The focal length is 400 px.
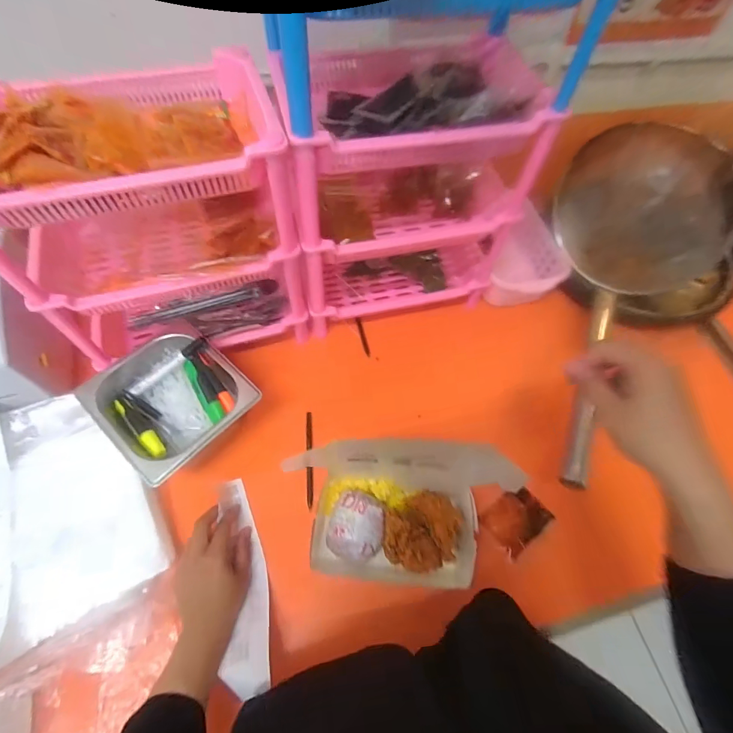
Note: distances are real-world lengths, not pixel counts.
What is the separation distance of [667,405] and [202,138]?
0.498 metres

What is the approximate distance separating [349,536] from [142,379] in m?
0.349

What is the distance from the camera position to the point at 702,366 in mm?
713

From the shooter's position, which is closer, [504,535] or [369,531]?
[369,531]

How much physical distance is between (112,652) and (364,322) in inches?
21.15

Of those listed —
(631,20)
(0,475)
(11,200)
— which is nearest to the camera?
(11,200)

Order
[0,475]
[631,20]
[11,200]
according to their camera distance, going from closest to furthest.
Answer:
[11,200], [0,475], [631,20]

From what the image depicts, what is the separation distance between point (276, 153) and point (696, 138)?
0.709 meters

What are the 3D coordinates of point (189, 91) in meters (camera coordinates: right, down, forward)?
(-0.204, -0.318, 0.465)

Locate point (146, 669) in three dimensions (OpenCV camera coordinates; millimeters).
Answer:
(-242, 333, 442)

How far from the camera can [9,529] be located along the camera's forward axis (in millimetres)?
482

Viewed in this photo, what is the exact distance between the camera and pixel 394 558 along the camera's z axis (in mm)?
481

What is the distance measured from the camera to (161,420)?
53.3cm

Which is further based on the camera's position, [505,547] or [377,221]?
[377,221]

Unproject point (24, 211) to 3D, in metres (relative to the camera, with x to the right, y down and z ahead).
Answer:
(-0.308, -0.139, 0.362)

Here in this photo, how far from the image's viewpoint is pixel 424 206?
0.607 meters

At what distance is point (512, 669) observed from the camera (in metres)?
0.367

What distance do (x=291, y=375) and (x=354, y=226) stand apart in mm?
244

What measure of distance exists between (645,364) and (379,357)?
0.415m

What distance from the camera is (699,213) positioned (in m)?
0.699

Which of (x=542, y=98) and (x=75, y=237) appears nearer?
(x=542, y=98)

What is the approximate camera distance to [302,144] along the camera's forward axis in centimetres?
38.3

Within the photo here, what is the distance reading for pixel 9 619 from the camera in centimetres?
43.5
